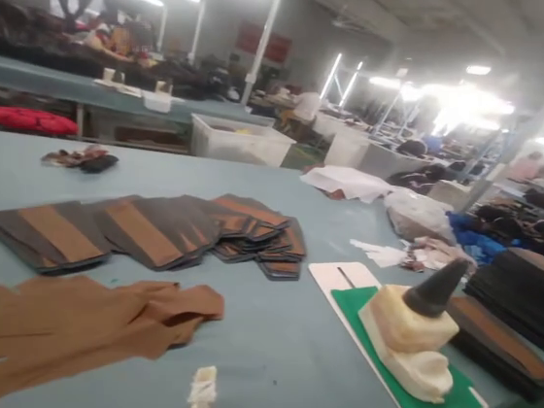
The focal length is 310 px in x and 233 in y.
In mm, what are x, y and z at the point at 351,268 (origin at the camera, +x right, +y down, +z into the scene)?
(194, 207, 723)

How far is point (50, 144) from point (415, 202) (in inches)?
46.17

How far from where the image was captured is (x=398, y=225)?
3.273ft

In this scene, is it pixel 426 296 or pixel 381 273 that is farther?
pixel 381 273

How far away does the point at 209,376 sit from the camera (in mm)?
333

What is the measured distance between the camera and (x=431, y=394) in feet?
1.31

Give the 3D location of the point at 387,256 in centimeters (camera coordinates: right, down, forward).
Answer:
(32.2, 19.4, 81.3)

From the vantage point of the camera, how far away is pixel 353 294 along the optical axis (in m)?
0.61

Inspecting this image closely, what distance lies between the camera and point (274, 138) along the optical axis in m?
2.47

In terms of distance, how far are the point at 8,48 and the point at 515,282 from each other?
3.08 meters

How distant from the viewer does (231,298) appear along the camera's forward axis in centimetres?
54.8

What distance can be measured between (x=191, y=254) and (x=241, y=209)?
0.19 m

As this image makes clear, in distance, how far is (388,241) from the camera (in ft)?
3.09

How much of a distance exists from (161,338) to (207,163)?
86.7 centimetres

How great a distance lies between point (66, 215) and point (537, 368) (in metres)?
0.92

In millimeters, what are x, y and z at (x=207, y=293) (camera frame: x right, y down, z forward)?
(-107, 203, 537)

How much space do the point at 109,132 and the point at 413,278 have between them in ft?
9.93

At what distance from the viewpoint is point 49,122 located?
191.2 centimetres

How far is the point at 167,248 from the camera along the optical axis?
61.5 cm
